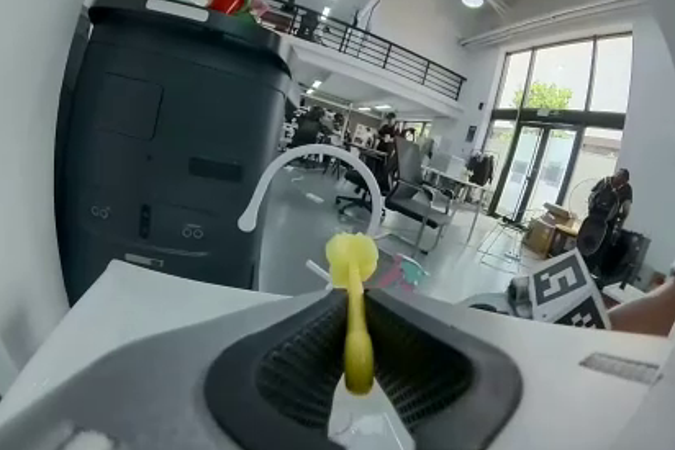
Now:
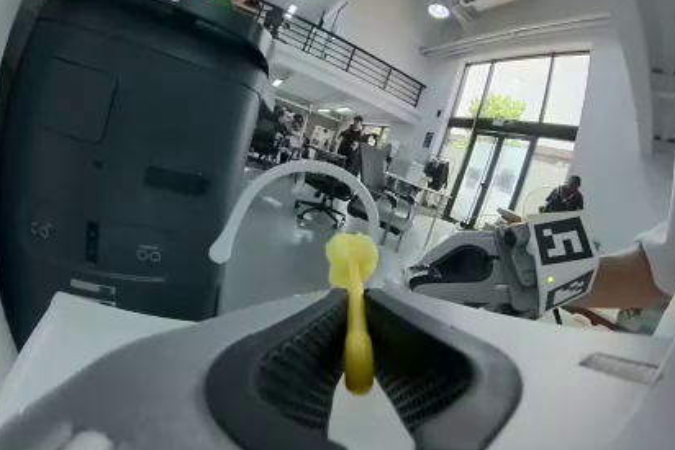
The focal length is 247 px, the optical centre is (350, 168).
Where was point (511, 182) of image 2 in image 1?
[559, 175]
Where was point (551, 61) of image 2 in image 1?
[593, 45]
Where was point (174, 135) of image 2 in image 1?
[212, 131]
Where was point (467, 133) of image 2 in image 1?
[512, 125]
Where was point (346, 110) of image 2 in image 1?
[386, 107]
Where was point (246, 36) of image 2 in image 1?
[267, 45]
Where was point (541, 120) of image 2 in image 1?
[587, 108]
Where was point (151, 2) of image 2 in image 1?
[183, 23]
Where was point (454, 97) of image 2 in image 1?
[496, 88]
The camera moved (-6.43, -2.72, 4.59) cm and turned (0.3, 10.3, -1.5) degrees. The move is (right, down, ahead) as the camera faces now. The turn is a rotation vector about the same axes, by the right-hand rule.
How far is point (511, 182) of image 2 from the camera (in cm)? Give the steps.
Match in image 1: (559, 175)
Lens distortion: too large to triangulate
Depth by eye ≈ 444.6 cm
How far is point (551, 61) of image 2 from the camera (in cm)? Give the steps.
Match in image 1: (593, 45)
Lens distortion: too large to triangulate
Depth by eye ≈ 393.6 cm
